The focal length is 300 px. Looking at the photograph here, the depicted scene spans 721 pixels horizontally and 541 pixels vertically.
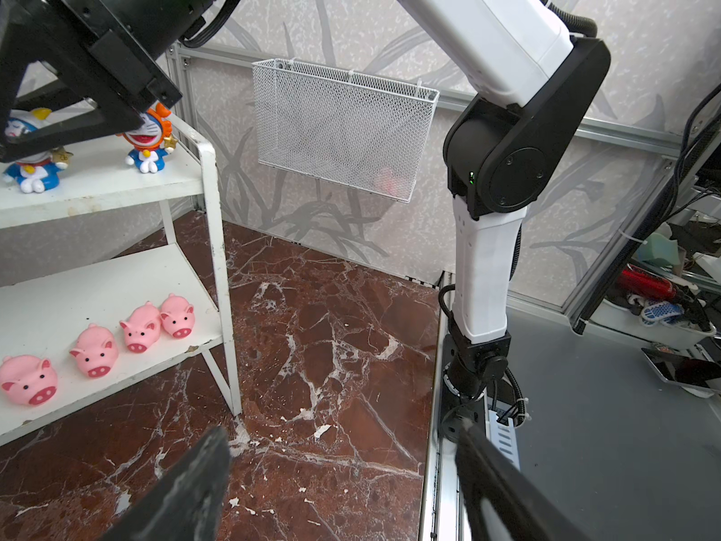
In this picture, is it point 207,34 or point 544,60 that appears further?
point 544,60

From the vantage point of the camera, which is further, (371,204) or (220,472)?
(371,204)

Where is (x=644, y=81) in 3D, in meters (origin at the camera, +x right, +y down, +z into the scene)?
(0.468, -0.292, 0.529)

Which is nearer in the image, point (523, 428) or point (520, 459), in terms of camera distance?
point (520, 459)

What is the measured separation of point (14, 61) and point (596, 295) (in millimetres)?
882

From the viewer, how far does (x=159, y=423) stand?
40.5 centimetres

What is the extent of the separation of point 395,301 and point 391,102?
379mm

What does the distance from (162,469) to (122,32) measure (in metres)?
0.430

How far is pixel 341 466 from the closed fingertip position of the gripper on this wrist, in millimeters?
373

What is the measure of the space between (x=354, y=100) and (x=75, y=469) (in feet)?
2.260

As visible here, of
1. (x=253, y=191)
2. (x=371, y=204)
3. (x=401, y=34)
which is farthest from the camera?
(x=253, y=191)

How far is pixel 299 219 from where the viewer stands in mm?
842

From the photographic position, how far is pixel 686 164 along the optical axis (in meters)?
0.527

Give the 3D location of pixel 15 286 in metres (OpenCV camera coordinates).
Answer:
(-0.405, 0.018, 0.331)

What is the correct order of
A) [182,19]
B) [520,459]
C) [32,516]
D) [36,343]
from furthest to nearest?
[520,459], [32,516], [36,343], [182,19]

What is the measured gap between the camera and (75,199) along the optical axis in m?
0.186

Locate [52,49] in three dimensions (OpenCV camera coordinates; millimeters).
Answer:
(-149, -100, 137)

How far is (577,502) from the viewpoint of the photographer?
0.434 meters

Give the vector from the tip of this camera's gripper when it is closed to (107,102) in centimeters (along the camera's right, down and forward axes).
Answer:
(-13.8, -14.0, 6.9)

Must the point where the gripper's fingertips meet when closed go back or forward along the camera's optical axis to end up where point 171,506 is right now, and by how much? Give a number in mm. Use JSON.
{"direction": "back", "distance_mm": 32}

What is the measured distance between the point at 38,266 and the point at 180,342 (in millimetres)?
470

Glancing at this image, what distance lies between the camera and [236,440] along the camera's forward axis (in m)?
0.408

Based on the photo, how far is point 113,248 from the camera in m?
0.668

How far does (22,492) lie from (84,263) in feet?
1.433

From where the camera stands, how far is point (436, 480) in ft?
1.382

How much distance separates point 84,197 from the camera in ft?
0.620

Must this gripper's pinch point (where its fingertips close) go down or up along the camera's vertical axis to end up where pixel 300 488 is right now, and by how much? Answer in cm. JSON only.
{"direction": "down", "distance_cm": 20.8}
